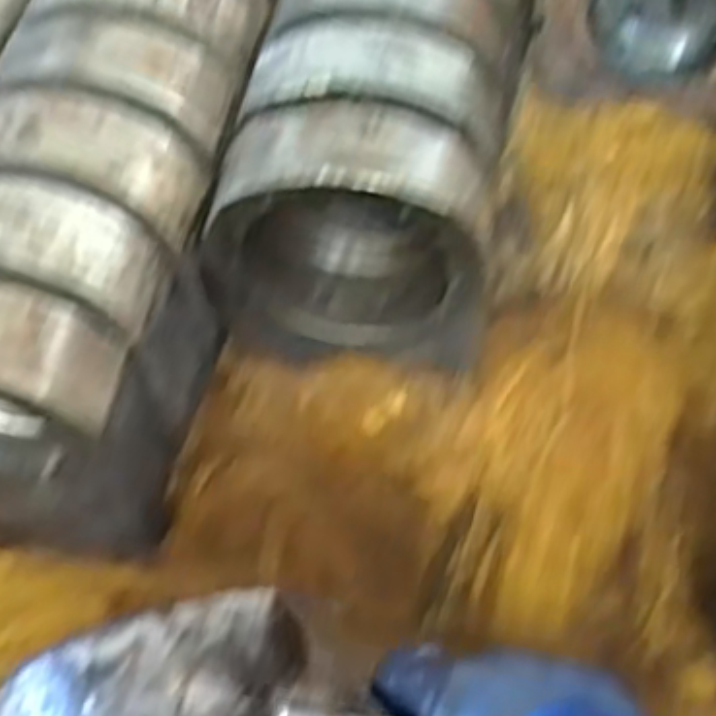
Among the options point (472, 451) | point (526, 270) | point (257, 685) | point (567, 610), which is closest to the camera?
point (257, 685)

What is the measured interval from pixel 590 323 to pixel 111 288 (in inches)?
18.29

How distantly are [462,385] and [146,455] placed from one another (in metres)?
0.298

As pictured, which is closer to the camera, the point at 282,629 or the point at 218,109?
the point at 282,629

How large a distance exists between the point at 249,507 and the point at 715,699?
0.407 m

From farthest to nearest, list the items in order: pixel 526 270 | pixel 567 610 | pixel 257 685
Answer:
pixel 526 270, pixel 567 610, pixel 257 685

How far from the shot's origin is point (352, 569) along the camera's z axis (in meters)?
0.913

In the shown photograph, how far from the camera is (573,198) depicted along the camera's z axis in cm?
117.1

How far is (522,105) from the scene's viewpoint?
1.250 m

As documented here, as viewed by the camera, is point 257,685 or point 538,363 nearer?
point 257,685

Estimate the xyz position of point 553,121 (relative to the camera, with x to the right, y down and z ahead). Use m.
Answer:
(0.218, -0.263, 1.237)

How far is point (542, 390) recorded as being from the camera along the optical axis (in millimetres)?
1019

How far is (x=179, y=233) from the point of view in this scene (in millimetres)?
918

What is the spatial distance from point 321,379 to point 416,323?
103 mm

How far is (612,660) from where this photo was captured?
861 millimetres

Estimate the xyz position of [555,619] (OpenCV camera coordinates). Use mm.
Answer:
(158, 209, 883)

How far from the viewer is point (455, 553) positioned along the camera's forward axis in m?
0.928

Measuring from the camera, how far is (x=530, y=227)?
1145 mm

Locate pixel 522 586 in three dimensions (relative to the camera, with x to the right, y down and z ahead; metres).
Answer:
(0.135, 0.187, 0.906)

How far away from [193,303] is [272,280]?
0.092 meters

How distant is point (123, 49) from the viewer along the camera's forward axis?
3.184 feet

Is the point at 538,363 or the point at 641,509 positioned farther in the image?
the point at 538,363

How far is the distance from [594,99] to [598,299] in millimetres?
281
